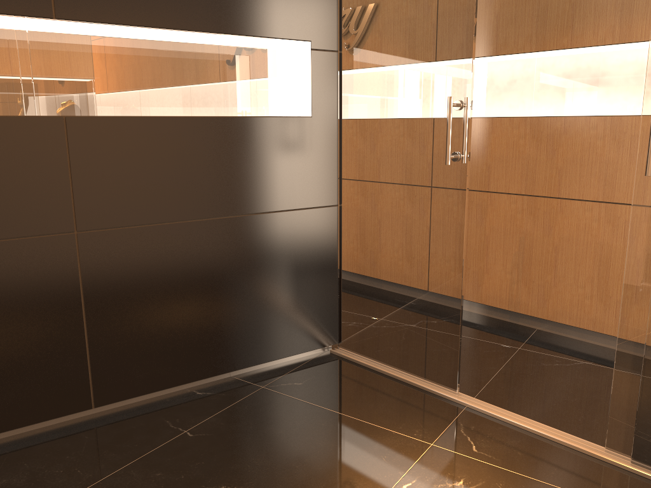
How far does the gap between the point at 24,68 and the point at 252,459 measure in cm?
191

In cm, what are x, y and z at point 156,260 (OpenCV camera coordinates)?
(-84, 8, 281)

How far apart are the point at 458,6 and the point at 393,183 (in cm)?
92

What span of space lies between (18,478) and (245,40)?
2242mm

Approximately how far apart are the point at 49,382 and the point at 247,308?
104cm

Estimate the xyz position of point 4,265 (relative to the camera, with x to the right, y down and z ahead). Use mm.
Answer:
(-1387, 95, 2438)

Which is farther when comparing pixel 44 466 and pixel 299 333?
pixel 299 333

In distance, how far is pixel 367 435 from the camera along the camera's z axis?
2.61m

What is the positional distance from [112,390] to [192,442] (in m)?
0.54

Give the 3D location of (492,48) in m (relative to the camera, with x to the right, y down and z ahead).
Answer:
(1.13, -1.32, 3.80)

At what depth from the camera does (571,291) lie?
3667 mm

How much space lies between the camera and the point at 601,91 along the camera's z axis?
336 centimetres

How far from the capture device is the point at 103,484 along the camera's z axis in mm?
2263

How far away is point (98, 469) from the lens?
236 centimetres

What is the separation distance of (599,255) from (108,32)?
9.92ft

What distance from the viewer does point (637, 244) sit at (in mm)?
2214

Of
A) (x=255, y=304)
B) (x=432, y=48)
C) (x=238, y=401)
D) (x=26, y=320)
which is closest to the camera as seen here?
(x=26, y=320)

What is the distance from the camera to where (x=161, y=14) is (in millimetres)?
2623

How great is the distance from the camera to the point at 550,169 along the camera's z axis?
364 centimetres

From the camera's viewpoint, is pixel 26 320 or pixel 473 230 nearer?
pixel 26 320

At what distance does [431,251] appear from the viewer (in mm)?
2929

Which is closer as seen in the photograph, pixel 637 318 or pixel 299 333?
pixel 637 318

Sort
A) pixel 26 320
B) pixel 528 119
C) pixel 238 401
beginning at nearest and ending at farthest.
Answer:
pixel 26 320
pixel 238 401
pixel 528 119
